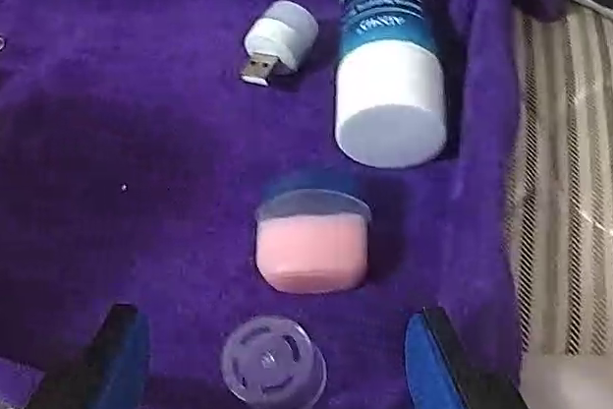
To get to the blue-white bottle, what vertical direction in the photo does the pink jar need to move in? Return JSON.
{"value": "up"}
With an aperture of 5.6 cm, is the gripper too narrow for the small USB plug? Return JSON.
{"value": false}
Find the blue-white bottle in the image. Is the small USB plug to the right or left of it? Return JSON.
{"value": "left"}
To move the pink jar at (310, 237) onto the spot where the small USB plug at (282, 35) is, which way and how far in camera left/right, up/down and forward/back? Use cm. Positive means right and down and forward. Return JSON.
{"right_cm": -0.8, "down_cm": -7.0, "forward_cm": 4.8}
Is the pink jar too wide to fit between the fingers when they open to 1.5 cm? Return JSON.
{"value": true}
